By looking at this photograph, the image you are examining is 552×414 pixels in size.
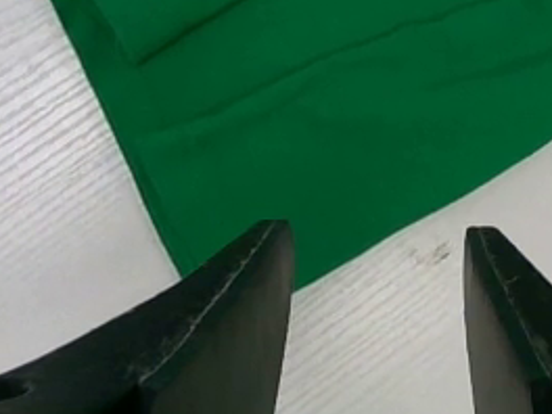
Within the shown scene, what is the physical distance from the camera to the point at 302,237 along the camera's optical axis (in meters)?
0.327

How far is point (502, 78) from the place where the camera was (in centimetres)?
33.2

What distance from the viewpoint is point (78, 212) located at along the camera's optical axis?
1.059ft

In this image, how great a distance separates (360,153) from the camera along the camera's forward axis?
1.074ft

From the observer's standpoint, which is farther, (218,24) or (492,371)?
(218,24)

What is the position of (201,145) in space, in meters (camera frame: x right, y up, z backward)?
(-0.027, 0.024, -0.319)

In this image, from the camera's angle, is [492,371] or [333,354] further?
[333,354]

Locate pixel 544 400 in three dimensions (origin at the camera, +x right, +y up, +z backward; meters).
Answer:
(0.024, -0.017, -0.071)

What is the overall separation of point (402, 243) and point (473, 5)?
104mm

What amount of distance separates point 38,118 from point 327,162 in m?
0.109

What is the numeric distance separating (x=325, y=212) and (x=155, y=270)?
0.069 meters

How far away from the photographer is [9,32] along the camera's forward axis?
1.037ft

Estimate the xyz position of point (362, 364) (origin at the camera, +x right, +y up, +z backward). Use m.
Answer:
(0.036, -0.064, -0.339)

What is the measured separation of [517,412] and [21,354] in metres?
0.272

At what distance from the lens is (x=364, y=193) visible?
329 mm

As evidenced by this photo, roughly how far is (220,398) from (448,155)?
0.247m

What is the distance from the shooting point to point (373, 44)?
1.070ft

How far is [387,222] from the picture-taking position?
0.330 metres

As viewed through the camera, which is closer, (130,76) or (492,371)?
(492,371)

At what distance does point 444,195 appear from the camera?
332 millimetres
